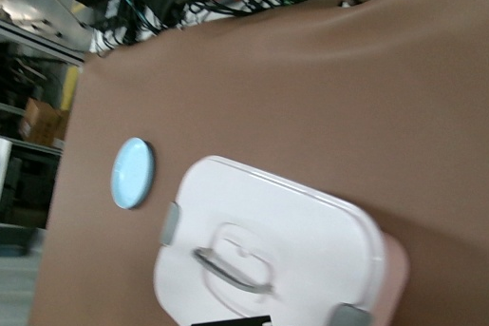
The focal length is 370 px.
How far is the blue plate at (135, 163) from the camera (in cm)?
96.5
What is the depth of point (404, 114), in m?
0.49
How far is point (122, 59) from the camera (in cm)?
113.7
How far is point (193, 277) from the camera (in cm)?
50.1
